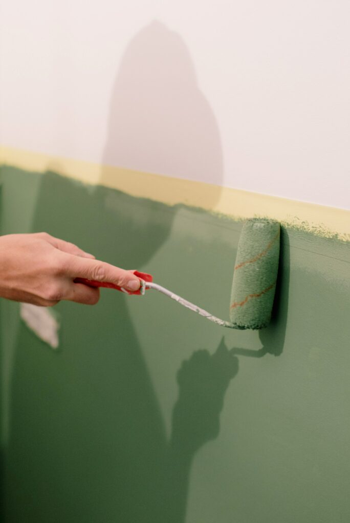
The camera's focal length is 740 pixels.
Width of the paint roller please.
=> Just about 0.100 meters.
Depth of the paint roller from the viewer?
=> 0.701 meters or so.
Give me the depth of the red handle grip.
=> Its depth is about 0.743 meters.
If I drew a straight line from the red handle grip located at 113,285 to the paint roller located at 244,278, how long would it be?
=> I'd say 0.133 meters.
